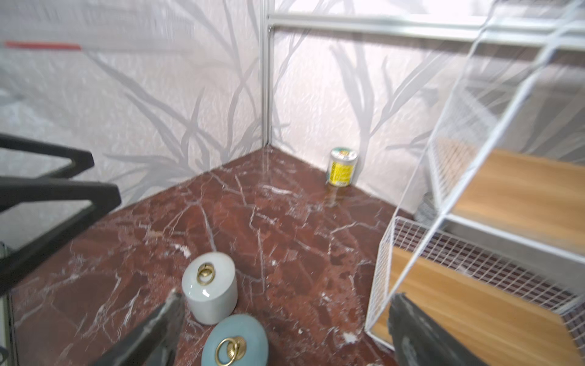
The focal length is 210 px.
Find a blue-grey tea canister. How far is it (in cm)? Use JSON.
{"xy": [236, 345], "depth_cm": 22.9}
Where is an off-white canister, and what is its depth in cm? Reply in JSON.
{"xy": [210, 287], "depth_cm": 28.5}
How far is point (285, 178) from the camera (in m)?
0.651
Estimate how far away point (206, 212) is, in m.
0.514
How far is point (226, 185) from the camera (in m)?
0.602
